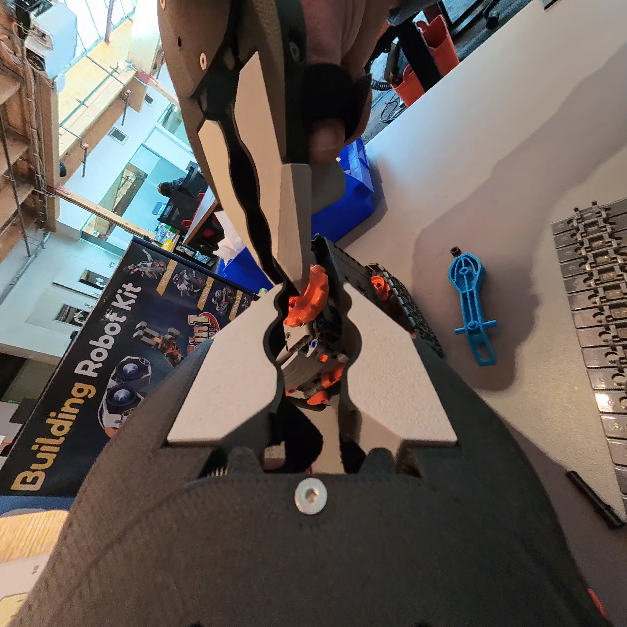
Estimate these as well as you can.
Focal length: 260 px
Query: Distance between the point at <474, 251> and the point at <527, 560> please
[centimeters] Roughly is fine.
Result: 24
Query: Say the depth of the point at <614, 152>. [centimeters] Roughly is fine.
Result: 18
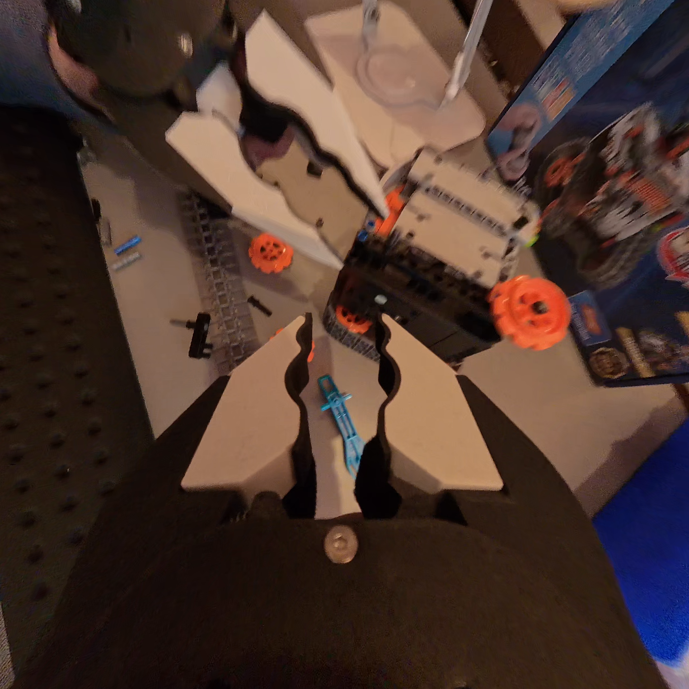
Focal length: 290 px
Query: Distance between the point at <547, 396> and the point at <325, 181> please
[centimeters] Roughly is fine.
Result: 32
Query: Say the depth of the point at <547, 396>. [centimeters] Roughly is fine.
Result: 29
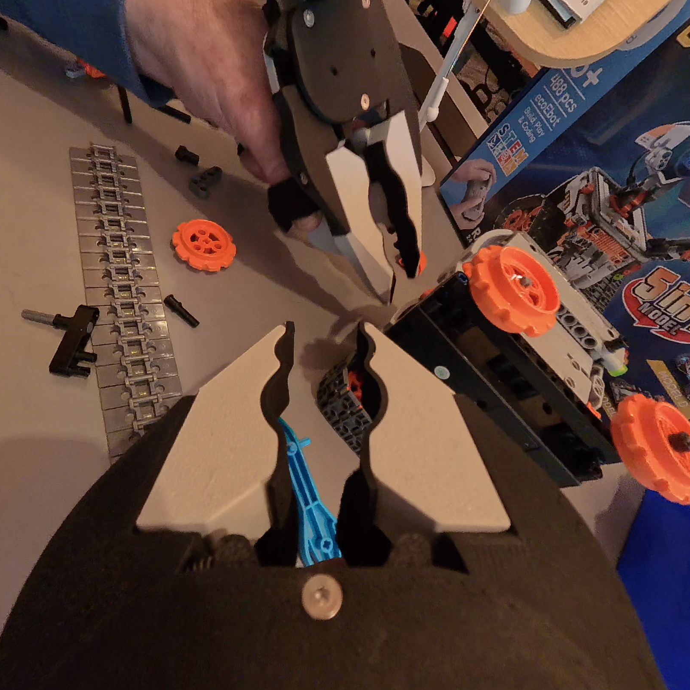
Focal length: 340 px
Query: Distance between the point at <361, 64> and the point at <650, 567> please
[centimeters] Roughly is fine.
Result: 39
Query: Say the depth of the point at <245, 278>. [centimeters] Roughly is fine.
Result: 24
